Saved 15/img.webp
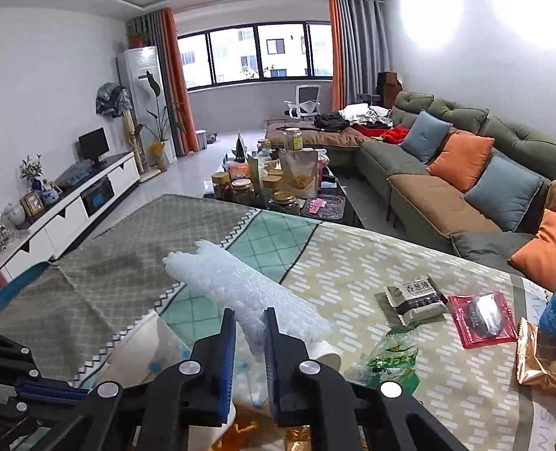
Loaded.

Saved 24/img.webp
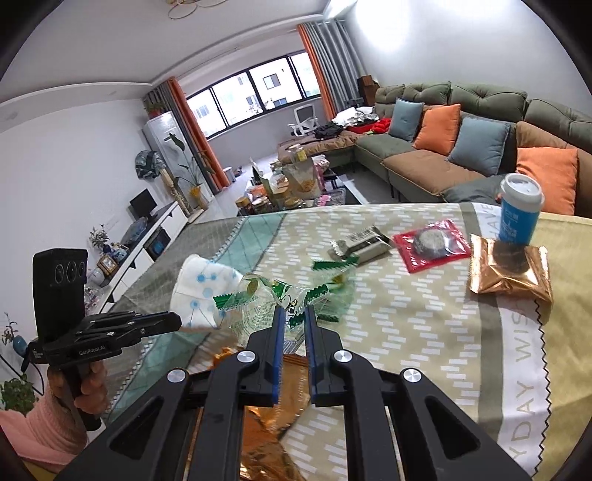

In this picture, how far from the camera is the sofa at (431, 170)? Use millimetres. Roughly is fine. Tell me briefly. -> 1037 millimetres from the camera.
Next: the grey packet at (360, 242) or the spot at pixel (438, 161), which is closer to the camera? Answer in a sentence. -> That would be the grey packet at (360, 242).
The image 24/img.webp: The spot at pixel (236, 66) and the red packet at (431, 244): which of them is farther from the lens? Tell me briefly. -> Looks like the spot at pixel (236, 66).
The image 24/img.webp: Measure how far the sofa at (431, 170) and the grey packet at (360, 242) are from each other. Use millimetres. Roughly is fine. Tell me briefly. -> About 1152 millimetres, straight-line.
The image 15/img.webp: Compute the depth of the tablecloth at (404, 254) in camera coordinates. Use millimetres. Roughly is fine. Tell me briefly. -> Close to 280 millimetres.
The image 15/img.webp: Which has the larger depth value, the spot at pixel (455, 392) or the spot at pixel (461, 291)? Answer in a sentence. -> The spot at pixel (461, 291) is farther.
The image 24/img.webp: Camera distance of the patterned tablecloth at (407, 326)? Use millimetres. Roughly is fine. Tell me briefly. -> Roughly 168 millimetres from the viewpoint.
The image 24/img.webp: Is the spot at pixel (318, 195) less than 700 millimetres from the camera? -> no
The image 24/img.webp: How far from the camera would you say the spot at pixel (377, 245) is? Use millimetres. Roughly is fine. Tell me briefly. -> About 241 millimetres from the camera.
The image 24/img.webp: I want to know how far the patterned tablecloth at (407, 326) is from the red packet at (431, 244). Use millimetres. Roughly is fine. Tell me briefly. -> ~105 millimetres
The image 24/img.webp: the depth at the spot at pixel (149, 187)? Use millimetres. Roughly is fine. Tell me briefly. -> 2608 millimetres or so.
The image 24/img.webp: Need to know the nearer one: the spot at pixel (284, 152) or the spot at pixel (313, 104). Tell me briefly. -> Should be the spot at pixel (284, 152).
